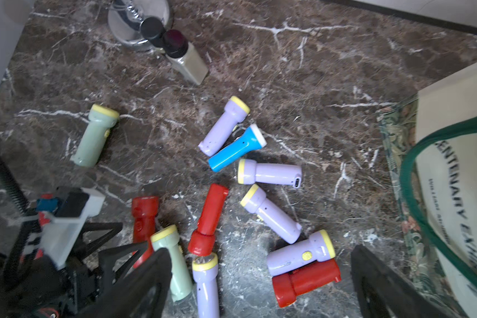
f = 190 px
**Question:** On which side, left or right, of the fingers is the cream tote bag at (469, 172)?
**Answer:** Right

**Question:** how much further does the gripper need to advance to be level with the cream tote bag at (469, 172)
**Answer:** Around 10.4 cm

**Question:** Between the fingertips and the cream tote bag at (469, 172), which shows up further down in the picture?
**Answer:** The fingertips

